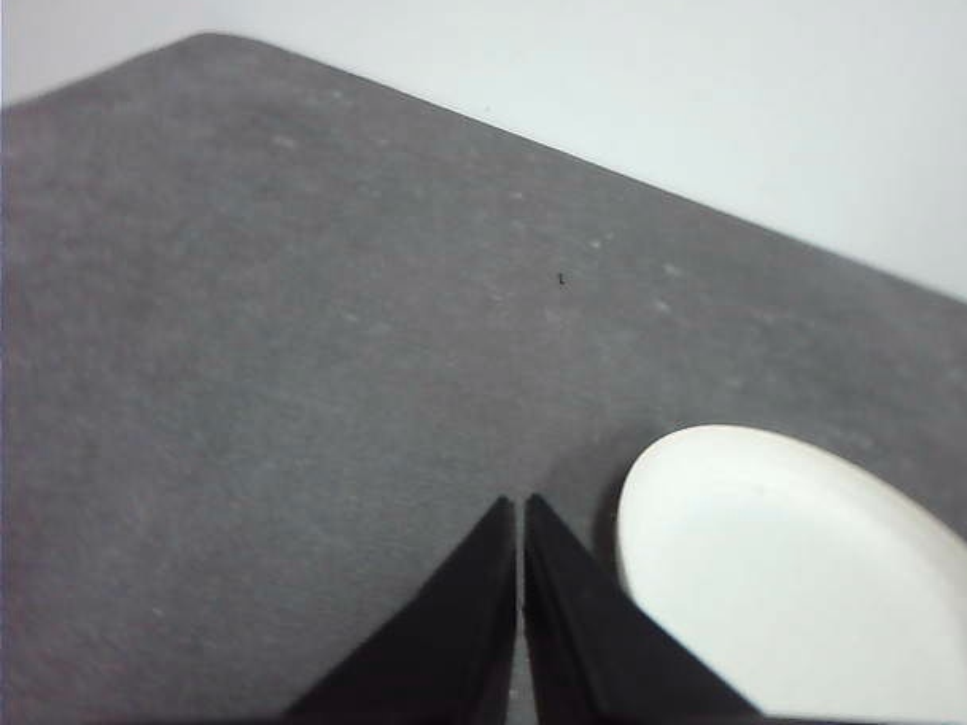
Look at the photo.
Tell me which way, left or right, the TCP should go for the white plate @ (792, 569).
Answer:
Should be right.
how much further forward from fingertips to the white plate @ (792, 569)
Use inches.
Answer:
6.4 inches or so.
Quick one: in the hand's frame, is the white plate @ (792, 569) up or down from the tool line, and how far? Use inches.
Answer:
Go 5.4 inches down.
